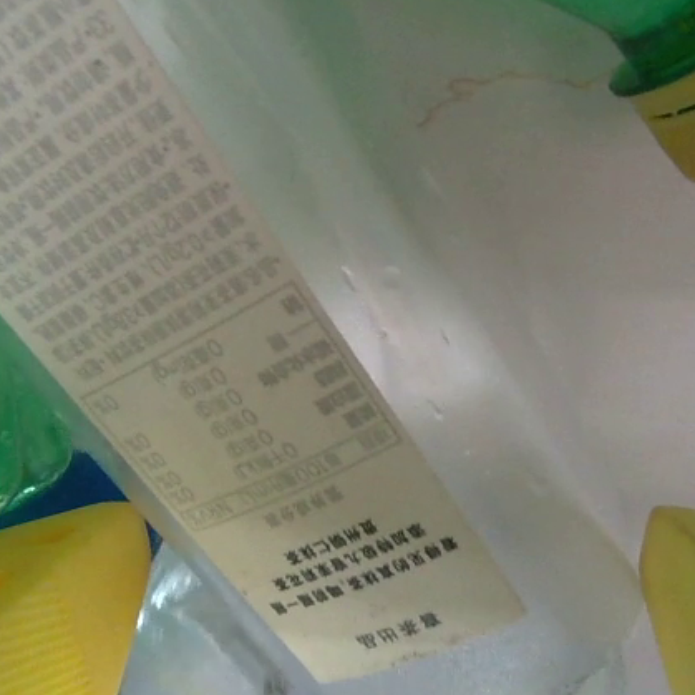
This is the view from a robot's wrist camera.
If we cropped this photo down to only its left half, would the cream label at (191, 320) still be in it? -> yes
For the cream label at (191, 320) to be deleted by the crop, which half of the frame should be trimmed off, right or left? -> left
